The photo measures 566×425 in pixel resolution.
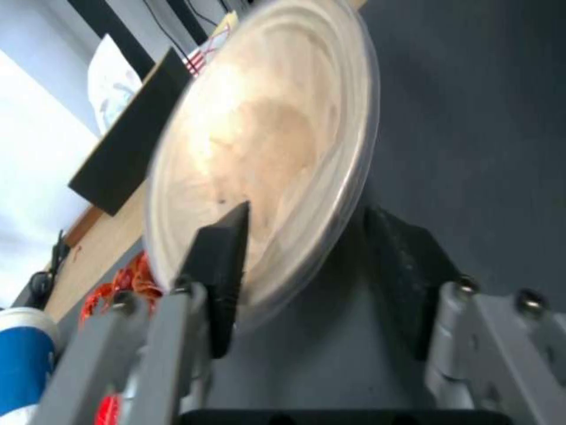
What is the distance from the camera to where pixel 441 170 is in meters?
0.154

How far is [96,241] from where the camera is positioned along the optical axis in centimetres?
52.2

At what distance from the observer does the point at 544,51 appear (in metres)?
0.151

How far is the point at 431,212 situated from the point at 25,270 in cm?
90.8

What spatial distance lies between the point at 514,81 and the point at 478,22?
50 mm

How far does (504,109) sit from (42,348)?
0.479 m

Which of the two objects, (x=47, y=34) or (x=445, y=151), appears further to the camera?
(x=47, y=34)

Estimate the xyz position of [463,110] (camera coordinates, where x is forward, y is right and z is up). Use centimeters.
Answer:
(16.3, 10.2, 4.3)

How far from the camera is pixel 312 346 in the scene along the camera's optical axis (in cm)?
16.4

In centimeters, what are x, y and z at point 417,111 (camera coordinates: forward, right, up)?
(18.1, 8.4, 4.7)

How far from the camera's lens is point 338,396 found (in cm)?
14.5

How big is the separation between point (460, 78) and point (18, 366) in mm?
465

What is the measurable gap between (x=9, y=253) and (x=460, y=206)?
0.907m

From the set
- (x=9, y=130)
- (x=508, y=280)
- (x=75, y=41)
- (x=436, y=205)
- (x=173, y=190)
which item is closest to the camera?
(x=508, y=280)

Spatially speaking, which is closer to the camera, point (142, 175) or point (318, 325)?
point (318, 325)

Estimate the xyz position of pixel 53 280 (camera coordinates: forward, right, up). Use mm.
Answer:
(570, -465, -103)

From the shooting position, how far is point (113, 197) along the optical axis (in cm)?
50.9

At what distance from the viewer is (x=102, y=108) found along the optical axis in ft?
1.584

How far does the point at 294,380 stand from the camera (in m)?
0.163

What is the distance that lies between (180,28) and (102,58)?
2.094 feet

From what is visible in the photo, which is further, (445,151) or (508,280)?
(445,151)

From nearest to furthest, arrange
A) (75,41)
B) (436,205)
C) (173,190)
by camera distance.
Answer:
(436,205)
(173,190)
(75,41)

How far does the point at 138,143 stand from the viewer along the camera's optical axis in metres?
0.471
